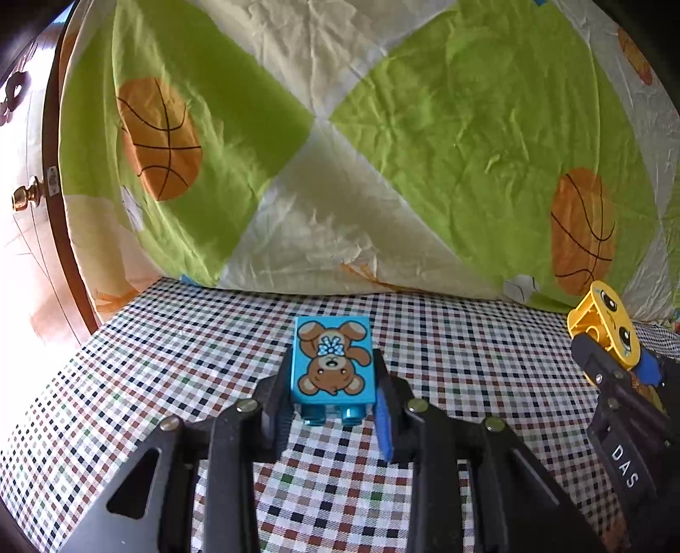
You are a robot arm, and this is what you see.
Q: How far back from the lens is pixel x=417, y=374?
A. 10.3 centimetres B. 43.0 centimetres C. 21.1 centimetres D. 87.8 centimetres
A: C. 21.1 centimetres
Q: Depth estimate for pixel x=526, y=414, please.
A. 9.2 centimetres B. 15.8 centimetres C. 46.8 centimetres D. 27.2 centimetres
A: B. 15.8 centimetres
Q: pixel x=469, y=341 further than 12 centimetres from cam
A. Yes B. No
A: A. Yes
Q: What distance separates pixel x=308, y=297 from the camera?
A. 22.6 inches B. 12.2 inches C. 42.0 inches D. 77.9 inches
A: B. 12.2 inches
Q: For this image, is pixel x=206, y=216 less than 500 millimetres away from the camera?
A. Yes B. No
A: A. Yes
